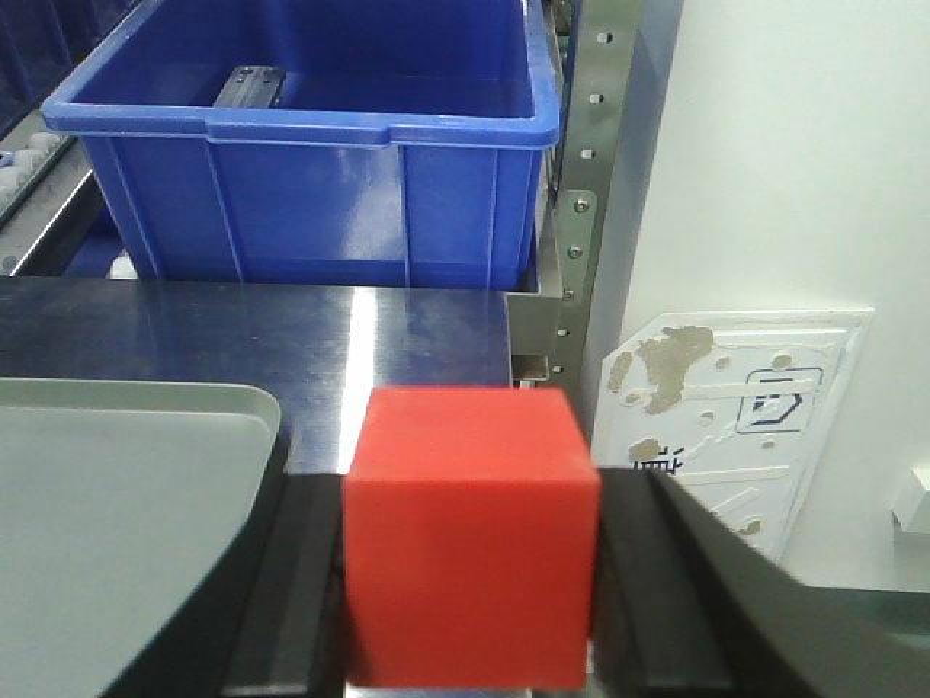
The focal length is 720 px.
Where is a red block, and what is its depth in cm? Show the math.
Pixel: (472, 486)
Edges: (346, 537), (594, 539)
Span in pixels = √((594 - 346)² + (539 - 537)²) = 248 px
Actual span ≈ 3.0 cm
Depth = focal length × actual span / span in pixels = 720 × 3.0 / 248 = 8.7 cm
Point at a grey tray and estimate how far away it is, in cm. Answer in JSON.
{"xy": [131, 480], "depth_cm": 38.7}
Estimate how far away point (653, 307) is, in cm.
82.2
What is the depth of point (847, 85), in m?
0.679
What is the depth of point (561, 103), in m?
0.659
